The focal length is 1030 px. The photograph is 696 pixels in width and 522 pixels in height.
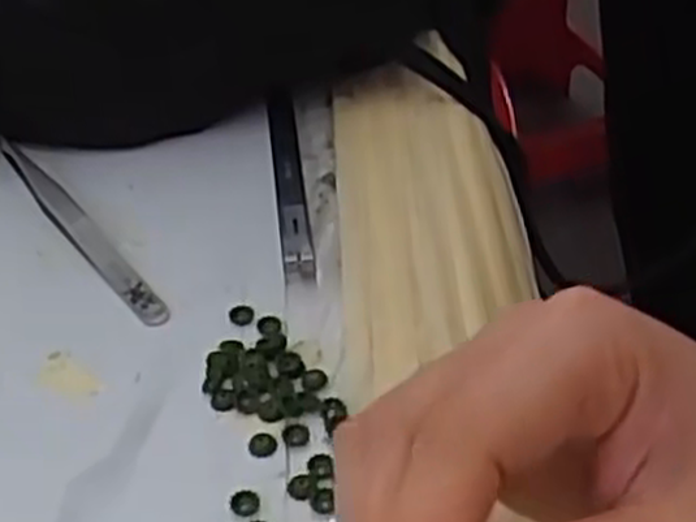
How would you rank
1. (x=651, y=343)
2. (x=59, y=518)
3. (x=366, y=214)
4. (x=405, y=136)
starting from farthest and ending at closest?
1. (x=405, y=136)
2. (x=366, y=214)
3. (x=59, y=518)
4. (x=651, y=343)

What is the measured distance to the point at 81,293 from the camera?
35.9cm

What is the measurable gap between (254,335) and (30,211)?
0.370ft

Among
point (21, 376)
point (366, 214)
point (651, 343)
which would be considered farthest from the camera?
point (366, 214)

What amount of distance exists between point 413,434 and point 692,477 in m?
0.057

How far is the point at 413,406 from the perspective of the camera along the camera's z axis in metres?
0.206

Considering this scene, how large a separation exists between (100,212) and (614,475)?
0.238m

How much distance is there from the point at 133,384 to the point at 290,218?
8.5cm

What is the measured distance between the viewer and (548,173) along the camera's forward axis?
4.701ft

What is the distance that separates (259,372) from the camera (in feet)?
1.053

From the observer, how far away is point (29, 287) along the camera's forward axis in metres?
0.363

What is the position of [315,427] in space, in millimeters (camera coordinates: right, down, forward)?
(-10, 50, 306)

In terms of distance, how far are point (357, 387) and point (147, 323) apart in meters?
0.079

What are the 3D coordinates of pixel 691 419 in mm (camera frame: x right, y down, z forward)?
(69, 32, 206)

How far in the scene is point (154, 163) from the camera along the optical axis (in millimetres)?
418

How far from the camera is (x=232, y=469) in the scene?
297 mm

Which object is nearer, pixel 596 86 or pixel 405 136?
pixel 405 136

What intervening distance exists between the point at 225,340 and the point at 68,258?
0.250 feet

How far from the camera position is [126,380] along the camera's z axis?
0.327 metres

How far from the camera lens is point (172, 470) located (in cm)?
29.6

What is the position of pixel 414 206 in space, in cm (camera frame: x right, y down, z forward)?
(2.4, -2.0, 37.6)

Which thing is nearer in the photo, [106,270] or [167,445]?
[167,445]

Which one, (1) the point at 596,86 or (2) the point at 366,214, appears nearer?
(2) the point at 366,214
